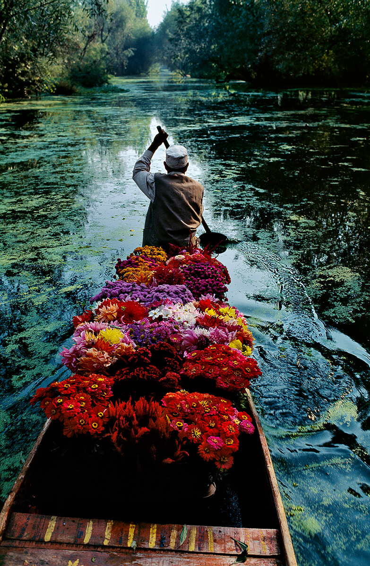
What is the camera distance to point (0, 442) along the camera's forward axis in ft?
8.96

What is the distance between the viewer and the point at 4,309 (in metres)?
4.23

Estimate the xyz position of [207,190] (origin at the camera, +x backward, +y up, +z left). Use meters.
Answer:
(-8.18, 1.80, -0.43)

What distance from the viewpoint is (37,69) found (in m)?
25.4

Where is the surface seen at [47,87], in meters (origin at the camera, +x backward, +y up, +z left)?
(-27.27, 12.79, 8.92)

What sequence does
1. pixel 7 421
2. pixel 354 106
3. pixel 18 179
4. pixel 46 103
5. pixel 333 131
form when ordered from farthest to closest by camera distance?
pixel 46 103, pixel 354 106, pixel 333 131, pixel 18 179, pixel 7 421

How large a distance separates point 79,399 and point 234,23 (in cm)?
3704

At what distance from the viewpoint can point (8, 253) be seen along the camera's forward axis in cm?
545

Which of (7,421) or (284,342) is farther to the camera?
(284,342)

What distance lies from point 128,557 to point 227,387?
3.14ft

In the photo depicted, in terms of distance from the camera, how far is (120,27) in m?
58.9

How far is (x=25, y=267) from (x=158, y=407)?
367 cm

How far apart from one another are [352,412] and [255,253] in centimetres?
295

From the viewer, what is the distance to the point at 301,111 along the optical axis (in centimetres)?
1866

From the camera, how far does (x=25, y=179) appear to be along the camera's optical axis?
8.98 m

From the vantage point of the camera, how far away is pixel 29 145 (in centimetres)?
1234

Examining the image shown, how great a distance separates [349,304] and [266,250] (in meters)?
1.62

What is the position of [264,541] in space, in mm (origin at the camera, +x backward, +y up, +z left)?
(-1692, -1046, -323)

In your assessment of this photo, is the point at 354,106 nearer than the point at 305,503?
No

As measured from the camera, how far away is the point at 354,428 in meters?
2.82

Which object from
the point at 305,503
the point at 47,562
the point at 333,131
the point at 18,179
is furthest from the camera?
the point at 333,131

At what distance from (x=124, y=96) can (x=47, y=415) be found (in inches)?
1203

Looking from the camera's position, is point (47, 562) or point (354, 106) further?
point (354, 106)
